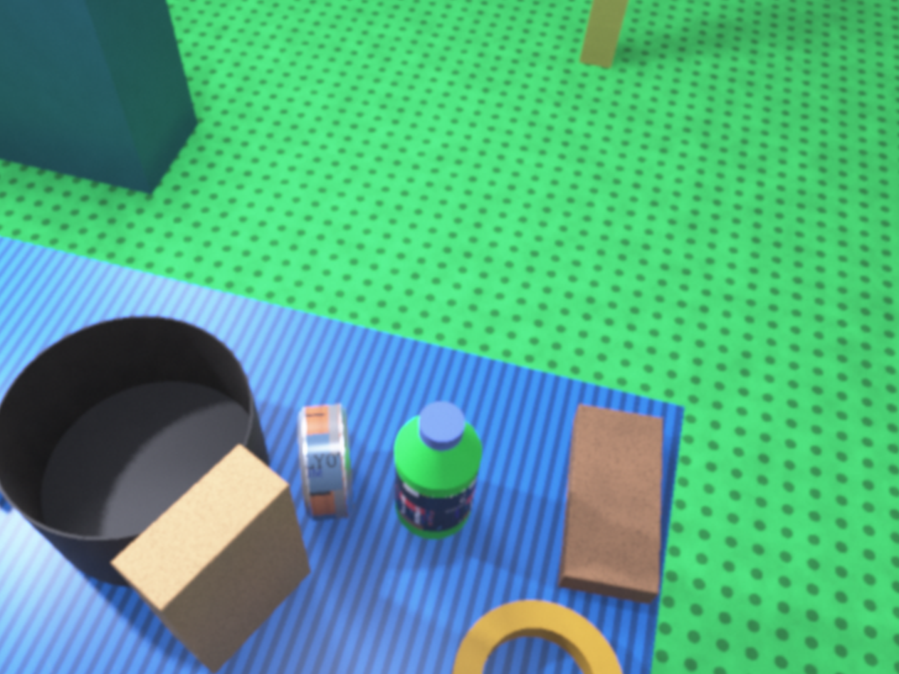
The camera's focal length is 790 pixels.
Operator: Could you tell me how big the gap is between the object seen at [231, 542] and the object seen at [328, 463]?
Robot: approx. 2.2 cm
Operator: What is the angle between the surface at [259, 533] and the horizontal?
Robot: approx. 90 deg
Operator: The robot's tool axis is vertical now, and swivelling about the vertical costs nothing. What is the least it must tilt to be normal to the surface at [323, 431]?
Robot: approx. 4 deg
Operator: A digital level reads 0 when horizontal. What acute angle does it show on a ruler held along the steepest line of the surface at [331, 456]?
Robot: approx. 22 deg
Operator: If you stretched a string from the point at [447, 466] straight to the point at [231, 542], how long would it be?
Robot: approx. 15.3 cm
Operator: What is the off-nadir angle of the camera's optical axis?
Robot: approx. 36 deg
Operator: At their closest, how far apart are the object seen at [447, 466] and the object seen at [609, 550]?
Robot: approx. 7.2 cm
